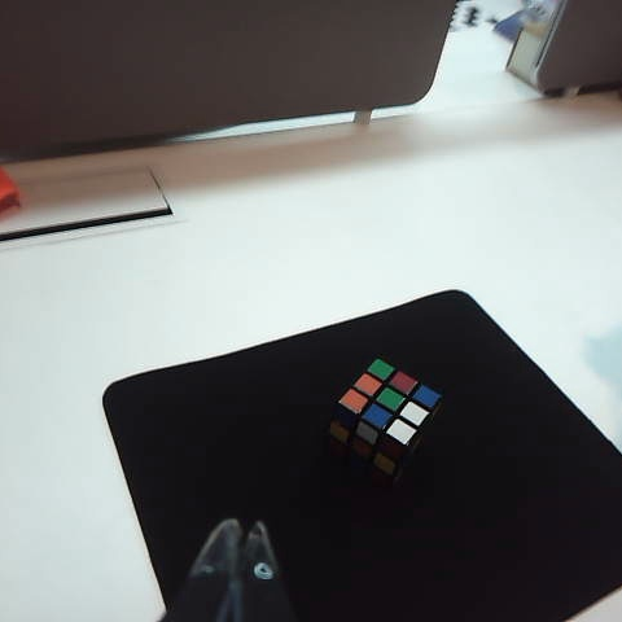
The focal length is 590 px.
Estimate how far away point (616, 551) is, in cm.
41.5
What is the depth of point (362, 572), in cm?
38.6
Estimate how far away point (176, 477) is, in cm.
41.8
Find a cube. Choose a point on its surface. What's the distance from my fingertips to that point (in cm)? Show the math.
Where the fingertips would meet: pixel (242, 548), depth ≈ 9.5 cm
Cube: pixel (385, 411), depth ≈ 40.7 cm
Forward = object depth - fingertip depth = 40.7 - 9.5 = 31.2 cm
Right of the fingertips ≈ 6.8 cm
Down from the fingertips ≈ 3.1 cm
Straight-line distance = √(forward² + right² + down²) = √(31.2² + 6.8² + 3.1²) = 32.1 cm
